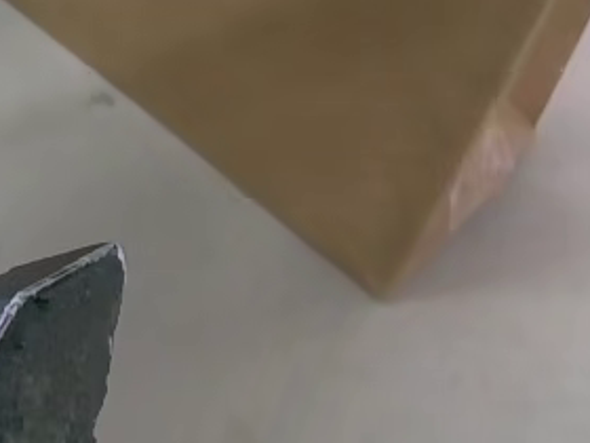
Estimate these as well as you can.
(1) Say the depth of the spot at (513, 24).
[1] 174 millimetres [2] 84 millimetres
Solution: [1]
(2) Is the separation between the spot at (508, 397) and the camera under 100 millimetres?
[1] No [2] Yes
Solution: [1]
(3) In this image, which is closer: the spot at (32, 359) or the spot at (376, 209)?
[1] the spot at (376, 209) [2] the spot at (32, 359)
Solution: [2]
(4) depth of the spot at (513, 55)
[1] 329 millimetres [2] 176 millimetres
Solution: [2]
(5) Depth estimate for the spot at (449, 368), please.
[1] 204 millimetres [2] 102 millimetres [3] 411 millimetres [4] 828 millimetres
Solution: [1]
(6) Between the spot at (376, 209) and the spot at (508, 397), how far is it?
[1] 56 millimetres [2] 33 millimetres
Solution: [1]
